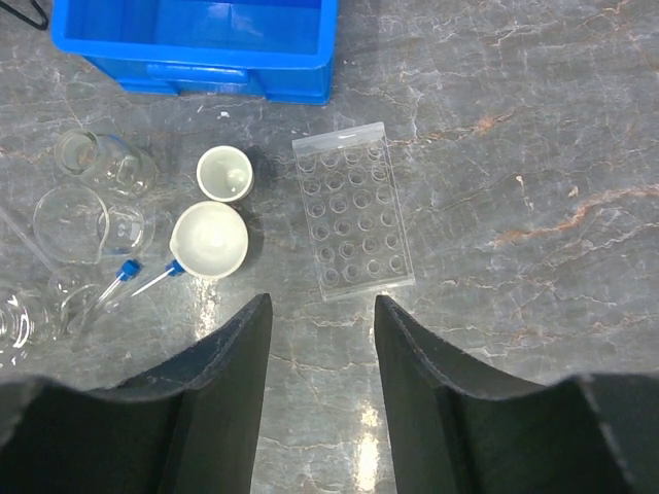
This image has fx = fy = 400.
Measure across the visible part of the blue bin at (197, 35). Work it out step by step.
Real span ≈ 18.8 cm
Edge pixels: (66, 52), (334, 52)
Span in pixels = 334 − 66 = 268 px
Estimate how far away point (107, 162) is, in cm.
29.7
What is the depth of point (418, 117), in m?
0.354
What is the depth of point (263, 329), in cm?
13.0
